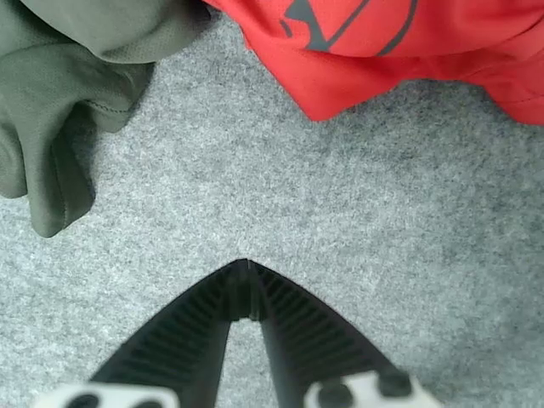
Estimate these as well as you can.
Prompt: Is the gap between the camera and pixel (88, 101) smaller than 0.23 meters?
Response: yes

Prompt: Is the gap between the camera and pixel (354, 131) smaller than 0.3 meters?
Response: yes

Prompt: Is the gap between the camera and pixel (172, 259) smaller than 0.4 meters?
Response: yes

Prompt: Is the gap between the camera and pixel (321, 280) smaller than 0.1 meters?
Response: no

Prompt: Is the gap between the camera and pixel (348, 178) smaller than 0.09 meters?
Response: no

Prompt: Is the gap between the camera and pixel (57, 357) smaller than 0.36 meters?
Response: yes

